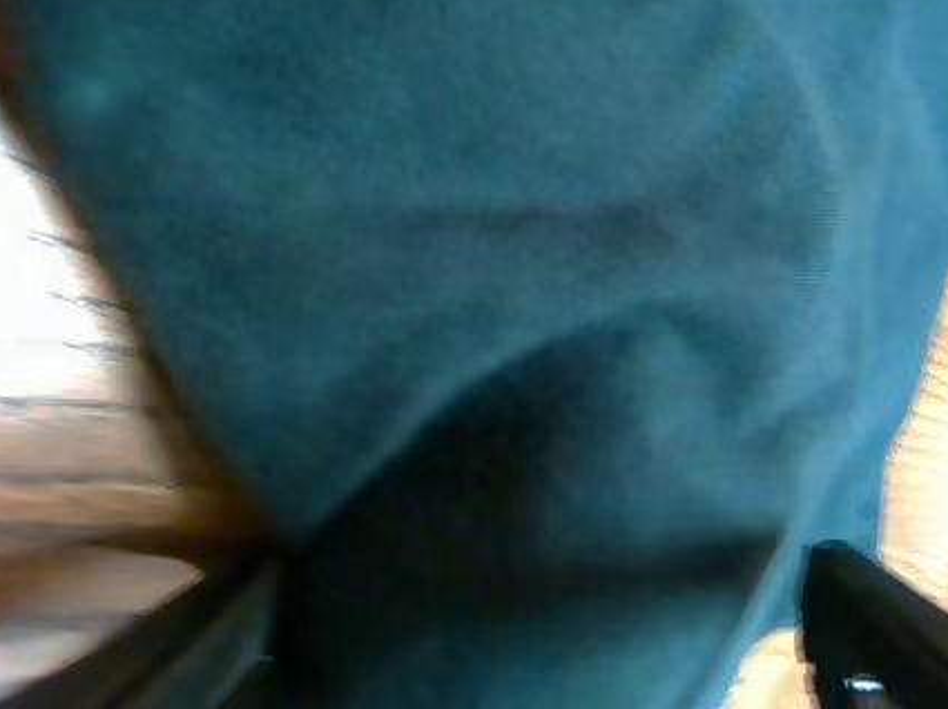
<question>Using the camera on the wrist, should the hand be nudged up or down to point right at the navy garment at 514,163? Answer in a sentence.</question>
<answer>To face the navy garment at 514,163 head-on, the arm should shift in its camera frame up.</answer>
